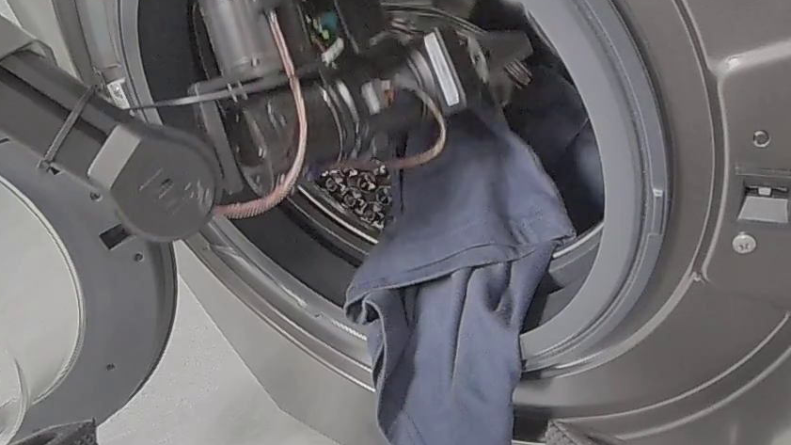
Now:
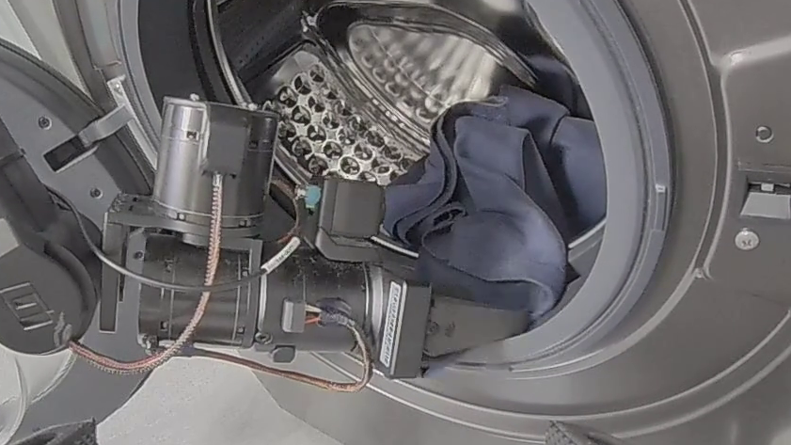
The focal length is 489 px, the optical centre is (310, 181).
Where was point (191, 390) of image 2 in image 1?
[191, 392]
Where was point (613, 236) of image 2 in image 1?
[611, 239]
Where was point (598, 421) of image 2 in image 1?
[598, 423]
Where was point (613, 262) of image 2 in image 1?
[611, 266]
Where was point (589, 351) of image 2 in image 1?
[587, 353]
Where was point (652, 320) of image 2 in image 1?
[650, 322]
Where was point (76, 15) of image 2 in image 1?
[76, 18]
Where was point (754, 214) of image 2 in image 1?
[751, 218]
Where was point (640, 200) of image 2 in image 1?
[637, 204]
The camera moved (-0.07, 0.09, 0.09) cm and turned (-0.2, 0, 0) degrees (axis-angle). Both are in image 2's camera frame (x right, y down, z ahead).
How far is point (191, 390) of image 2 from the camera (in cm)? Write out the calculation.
Same point in image 1: (191, 392)
Lens distortion: too large to triangulate
Depth by eye ≈ 78.6 cm
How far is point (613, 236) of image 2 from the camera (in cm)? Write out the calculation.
Same point in image 1: (611, 239)
Lens distortion: too large to triangulate
Depth by eye ≈ 17.0 cm
